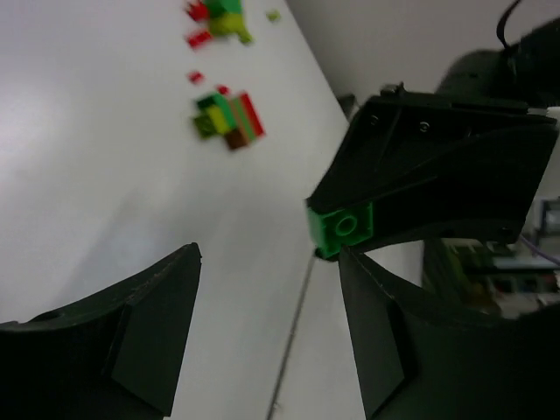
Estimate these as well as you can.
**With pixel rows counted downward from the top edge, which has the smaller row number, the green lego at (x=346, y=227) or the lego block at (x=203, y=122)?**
the lego block

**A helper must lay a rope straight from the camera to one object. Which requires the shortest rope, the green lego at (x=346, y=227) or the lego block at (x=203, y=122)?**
the green lego

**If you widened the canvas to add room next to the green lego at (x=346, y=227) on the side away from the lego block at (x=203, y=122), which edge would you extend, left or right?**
right

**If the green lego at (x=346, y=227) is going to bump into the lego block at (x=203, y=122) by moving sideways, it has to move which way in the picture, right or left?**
left

